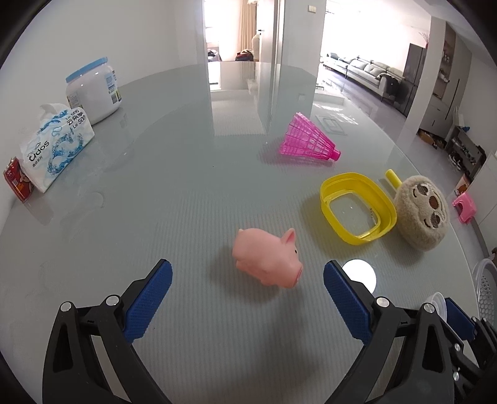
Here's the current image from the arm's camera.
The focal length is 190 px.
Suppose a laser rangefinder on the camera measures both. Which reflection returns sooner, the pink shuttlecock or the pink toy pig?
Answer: the pink toy pig
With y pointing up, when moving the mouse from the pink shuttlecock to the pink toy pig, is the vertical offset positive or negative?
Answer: negative
